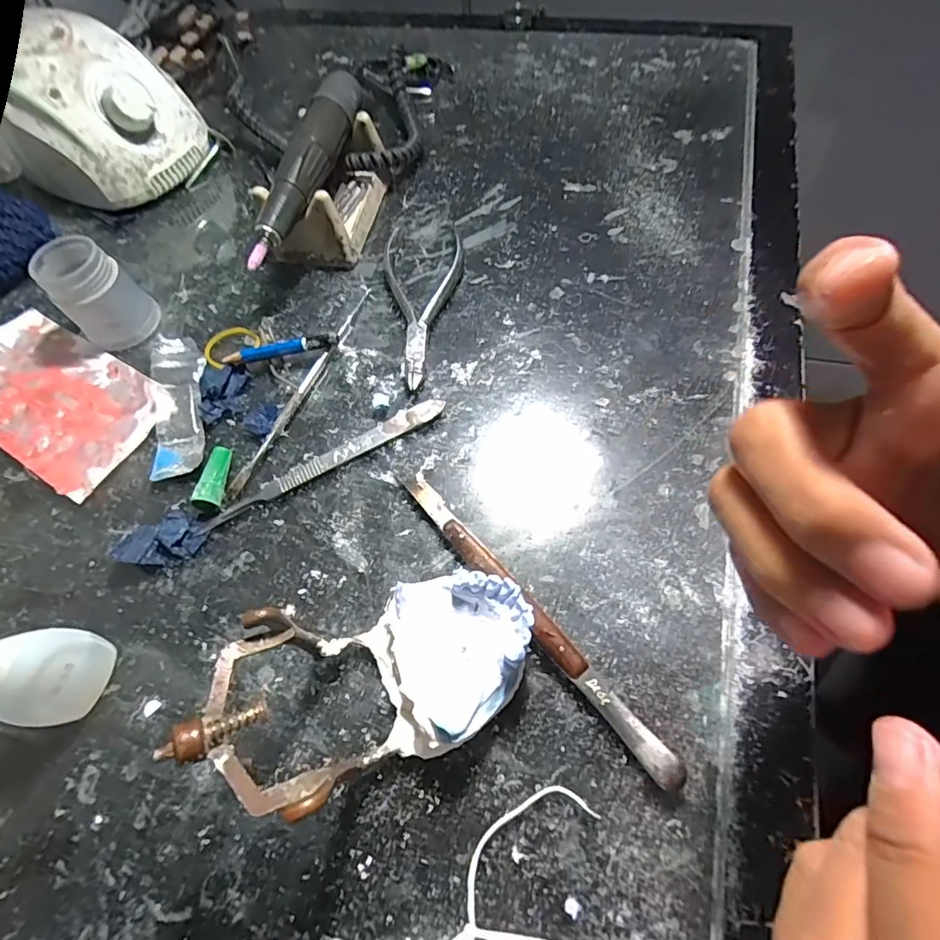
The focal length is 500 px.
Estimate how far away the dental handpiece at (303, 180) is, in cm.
30.0
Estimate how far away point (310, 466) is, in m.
0.254
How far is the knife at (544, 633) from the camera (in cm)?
21.4
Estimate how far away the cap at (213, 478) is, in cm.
25.0
